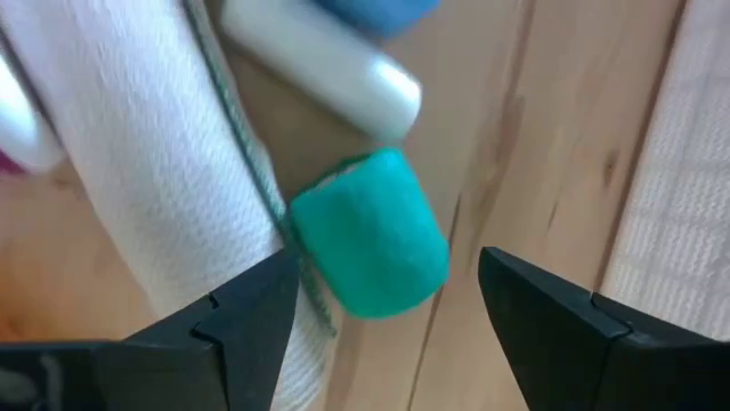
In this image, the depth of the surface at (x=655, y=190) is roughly 18 centimetres.
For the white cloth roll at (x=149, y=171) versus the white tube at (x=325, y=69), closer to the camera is the white cloth roll.
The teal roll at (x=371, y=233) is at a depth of 12 centimetres.
